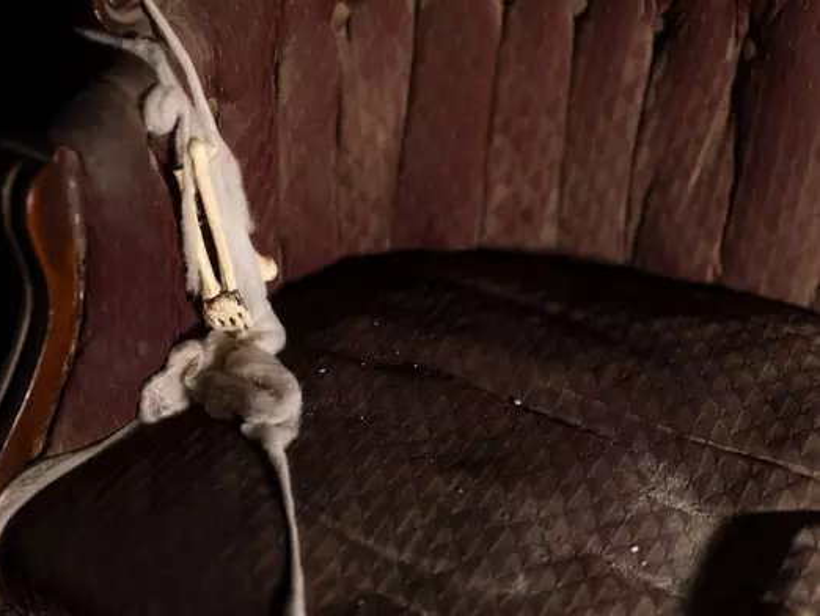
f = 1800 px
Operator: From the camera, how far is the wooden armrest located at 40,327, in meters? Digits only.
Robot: 1.32
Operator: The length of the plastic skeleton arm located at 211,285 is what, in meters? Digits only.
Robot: 0.16
